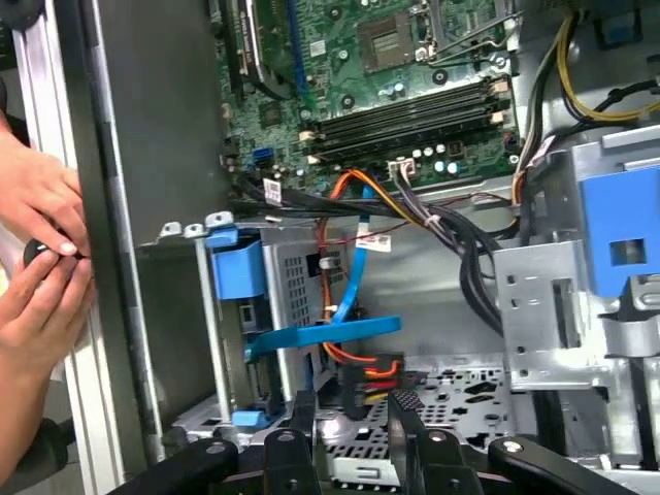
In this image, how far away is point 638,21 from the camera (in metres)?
0.27

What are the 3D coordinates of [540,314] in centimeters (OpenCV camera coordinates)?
(8.8, 2.6, 16.8)

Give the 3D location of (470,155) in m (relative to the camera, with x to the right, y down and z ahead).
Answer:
(0.108, -0.073, 0.307)

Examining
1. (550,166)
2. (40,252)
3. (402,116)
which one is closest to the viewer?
(550,166)

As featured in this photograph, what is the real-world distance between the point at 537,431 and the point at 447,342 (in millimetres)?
155

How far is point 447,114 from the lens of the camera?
31.0 cm

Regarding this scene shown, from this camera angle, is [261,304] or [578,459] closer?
[578,459]

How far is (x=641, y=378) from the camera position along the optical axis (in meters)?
0.16

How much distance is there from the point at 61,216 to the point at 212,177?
19.9cm

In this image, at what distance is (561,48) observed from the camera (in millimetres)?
265

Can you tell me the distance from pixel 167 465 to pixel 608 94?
338mm

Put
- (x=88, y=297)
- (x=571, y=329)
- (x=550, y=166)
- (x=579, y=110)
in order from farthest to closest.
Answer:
(x=88, y=297), (x=579, y=110), (x=550, y=166), (x=571, y=329)

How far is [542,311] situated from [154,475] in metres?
0.15

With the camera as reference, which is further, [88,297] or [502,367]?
[88,297]

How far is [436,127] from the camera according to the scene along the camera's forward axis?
28.9 cm

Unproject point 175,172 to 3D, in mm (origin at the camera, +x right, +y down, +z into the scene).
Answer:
(-111, -58, 298)

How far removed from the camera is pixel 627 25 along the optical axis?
276 mm

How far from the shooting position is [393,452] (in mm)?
132

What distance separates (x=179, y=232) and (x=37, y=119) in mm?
406

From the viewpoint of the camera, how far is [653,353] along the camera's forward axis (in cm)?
15.2

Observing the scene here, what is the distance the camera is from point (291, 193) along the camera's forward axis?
287 mm

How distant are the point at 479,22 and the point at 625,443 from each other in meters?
0.28

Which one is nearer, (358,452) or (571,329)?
(571,329)
